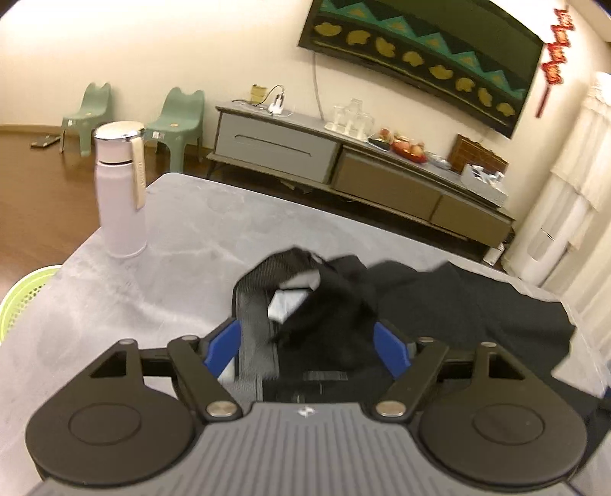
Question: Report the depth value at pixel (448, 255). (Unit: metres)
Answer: 0.540

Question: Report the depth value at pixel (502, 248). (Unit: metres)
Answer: 1.517

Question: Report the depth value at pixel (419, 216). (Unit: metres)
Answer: 1.420

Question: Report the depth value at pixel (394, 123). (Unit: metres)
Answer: 1.466

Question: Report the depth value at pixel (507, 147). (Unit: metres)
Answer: 1.412

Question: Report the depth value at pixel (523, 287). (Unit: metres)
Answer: 0.534

